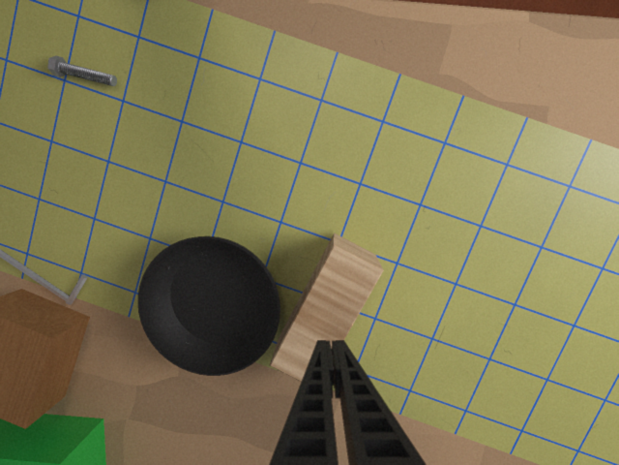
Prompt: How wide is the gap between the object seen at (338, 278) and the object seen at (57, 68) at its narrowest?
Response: ~0.197 meters

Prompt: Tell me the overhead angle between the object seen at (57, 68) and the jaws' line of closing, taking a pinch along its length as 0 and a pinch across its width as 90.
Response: ~14°

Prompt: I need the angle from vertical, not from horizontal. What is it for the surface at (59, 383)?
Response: ~0°

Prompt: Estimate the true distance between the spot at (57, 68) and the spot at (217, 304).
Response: ~0.210 meters

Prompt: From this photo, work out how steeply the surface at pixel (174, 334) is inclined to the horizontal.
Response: ~53°

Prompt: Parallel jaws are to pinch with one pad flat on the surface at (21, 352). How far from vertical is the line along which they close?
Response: ~0°

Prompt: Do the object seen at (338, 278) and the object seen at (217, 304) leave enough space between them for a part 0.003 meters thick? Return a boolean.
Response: True

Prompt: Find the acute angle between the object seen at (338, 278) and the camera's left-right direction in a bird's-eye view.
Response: ~63°

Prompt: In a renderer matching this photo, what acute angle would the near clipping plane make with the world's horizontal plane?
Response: ~10°

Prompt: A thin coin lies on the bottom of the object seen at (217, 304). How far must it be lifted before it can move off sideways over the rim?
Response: ~0.023 meters

